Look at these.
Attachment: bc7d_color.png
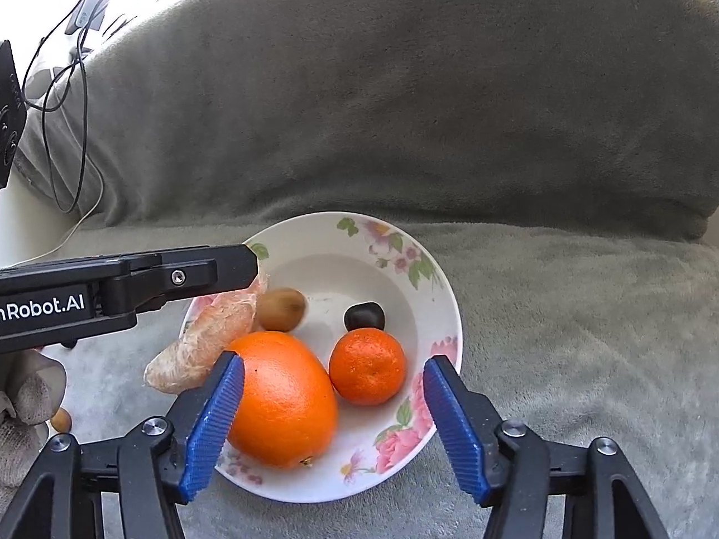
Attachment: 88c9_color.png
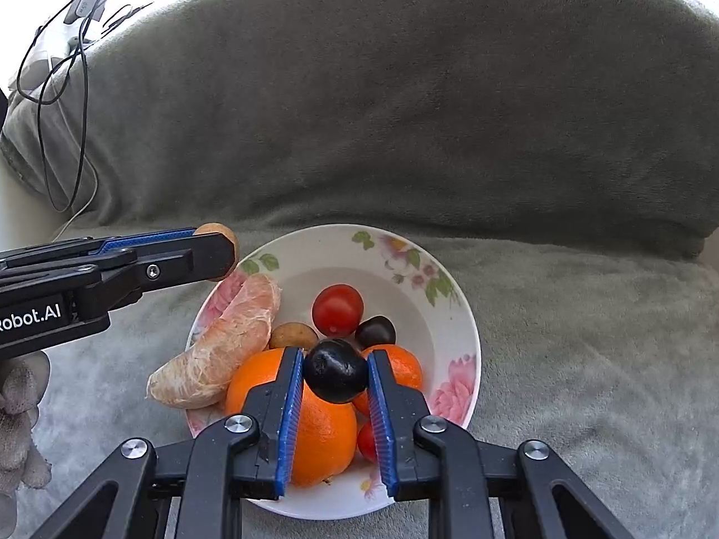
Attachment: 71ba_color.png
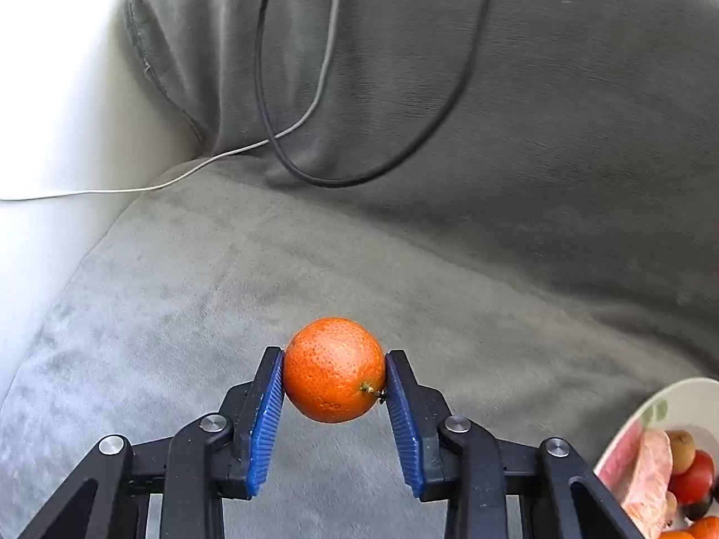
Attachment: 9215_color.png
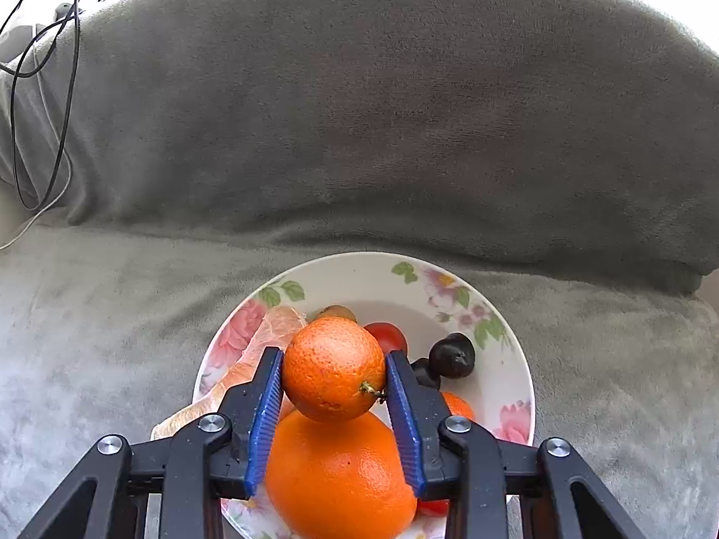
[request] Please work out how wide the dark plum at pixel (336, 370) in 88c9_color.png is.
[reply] The width across the dark plum at pixel (336, 370) in 88c9_color.png works out to 0.8 inches.
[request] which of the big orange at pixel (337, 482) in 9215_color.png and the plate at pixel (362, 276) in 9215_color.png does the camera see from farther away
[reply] Between the plate at pixel (362, 276) in 9215_color.png and the big orange at pixel (337, 482) in 9215_color.png, the one that lies farther from the camera is the plate.
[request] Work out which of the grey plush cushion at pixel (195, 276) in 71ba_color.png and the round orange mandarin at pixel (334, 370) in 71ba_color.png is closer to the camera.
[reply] Comparing the grey plush cushion at pixel (195, 276) in 71ba_color.png with the round orange mandarin at pixel (334, 370) in 71ba_color.png, the nearer to the camera is the round orange mandarin.
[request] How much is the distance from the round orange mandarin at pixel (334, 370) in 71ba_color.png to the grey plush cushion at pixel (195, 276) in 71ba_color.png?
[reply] A straight line from the round orange mandarin at pixel (334, 370) in 71ba_color.png to the grey plush cushion at pixel (195, 276) in 71ba_color.png would be 6.7 inches long.
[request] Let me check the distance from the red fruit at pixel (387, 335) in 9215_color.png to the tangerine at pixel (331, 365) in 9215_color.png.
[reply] In the real scene, the red fruit at pixel (387, 335) in 9215_color.png and the tangerine at pixel (331, 365) in 9215_color.png are separated by 3.1 inches, point to point.
